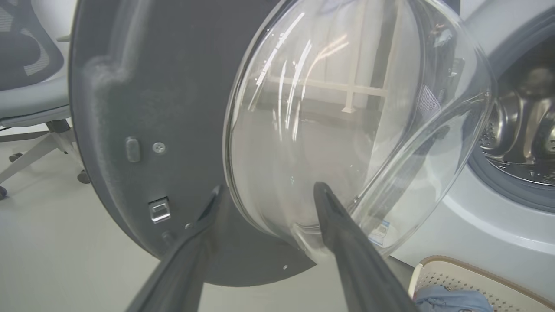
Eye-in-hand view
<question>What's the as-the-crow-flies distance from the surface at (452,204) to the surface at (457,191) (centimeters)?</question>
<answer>approx 3cm</answer>
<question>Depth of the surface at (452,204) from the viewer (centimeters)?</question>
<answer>The camera is 42cm from the surface at (452,204).</answer>
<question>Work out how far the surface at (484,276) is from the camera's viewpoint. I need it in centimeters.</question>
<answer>41cm.</answer>
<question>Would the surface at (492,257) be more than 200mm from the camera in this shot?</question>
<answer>Yes</answer>
